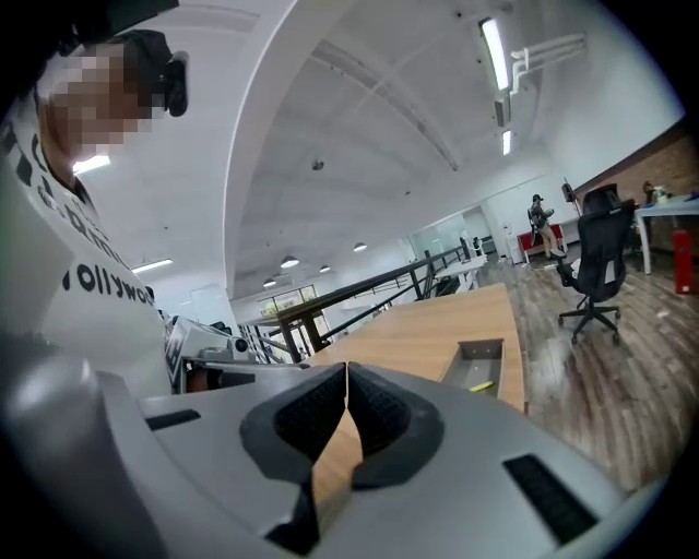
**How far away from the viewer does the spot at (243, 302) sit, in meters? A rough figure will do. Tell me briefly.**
Somewhere near 6.2 metres.

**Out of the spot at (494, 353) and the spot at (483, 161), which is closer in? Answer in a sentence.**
Pretty sure it's the spot at (494, 353).

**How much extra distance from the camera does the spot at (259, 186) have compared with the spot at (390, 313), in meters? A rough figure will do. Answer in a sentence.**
The gap is 1.7 metres.

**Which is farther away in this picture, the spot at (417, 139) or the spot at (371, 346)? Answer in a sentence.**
My answer is the spot at (417, 139).

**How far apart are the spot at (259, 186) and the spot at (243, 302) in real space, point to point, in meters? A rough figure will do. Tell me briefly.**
Roughly 5.1 metres.

